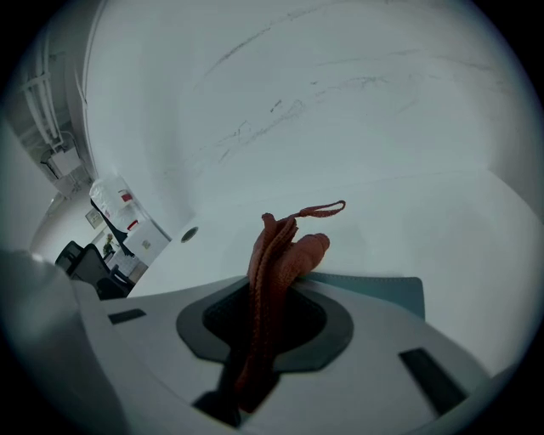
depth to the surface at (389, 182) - 0.17 m
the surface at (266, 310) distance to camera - 0.07 m
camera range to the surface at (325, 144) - 0.19 m
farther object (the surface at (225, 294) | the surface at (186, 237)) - the surface at (186, 237)
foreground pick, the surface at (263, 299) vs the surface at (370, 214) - the surface at (263, 299)
